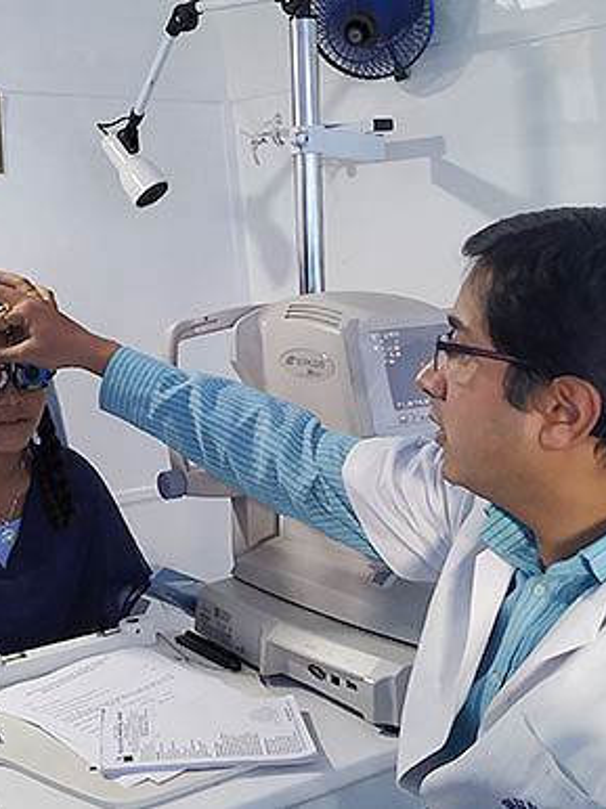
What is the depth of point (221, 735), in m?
1.177
